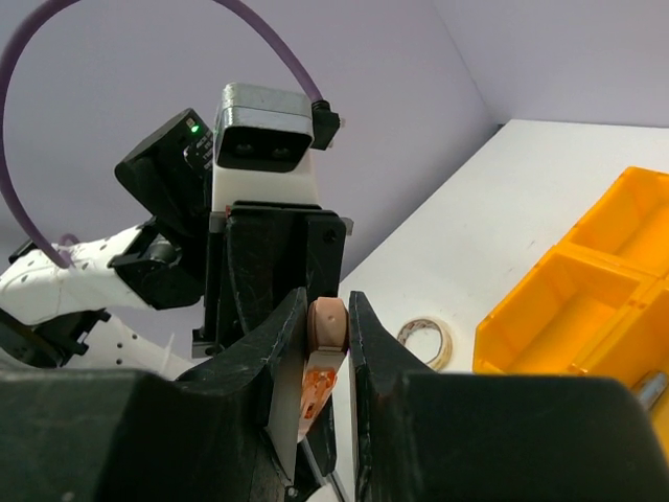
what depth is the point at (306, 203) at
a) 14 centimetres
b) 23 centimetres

b)

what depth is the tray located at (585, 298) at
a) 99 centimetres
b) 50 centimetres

b)

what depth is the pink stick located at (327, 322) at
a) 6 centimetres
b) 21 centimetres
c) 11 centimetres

c)

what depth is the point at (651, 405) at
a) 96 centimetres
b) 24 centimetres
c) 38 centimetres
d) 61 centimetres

c)

